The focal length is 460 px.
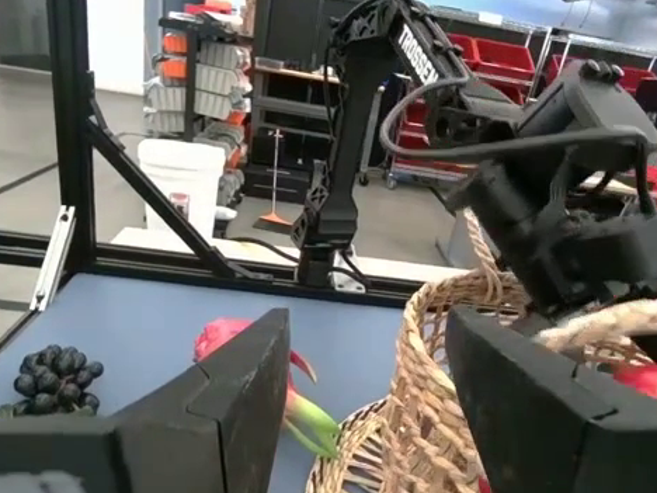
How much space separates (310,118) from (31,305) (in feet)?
11.465

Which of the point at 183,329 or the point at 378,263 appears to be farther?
the point at 378,263

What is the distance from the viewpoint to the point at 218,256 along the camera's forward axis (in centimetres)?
69.4

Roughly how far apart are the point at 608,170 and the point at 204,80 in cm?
248.6

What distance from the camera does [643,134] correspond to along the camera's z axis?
0.893 ft

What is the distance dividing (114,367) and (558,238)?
1.537ft

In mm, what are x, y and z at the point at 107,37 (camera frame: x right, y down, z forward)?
(-2304, -2179, 4663)

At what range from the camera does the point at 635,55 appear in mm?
4204

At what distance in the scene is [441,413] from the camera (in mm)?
273

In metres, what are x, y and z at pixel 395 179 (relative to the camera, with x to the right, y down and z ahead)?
(0.668, -0.676, 4.572)

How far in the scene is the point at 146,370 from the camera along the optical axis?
1.683ft

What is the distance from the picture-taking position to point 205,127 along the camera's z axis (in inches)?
110.28

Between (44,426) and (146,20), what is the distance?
5.277m

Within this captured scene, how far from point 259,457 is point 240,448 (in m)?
0.013

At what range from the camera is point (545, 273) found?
32.1cm

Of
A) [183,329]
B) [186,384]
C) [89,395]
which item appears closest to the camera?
[186,384]

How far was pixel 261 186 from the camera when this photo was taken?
3628 mm

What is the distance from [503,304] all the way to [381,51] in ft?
1.078

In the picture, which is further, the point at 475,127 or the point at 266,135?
the point at 266,135

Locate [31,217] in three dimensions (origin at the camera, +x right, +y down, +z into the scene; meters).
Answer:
(-1.776, -0.176, 2.671)

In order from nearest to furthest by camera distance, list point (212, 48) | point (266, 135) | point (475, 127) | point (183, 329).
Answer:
point (475, 127) → point (183, 329) → point (212, 48) → point (266, 135)

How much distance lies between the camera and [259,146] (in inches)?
148.89

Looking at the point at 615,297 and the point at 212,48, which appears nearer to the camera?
the point at 615,297
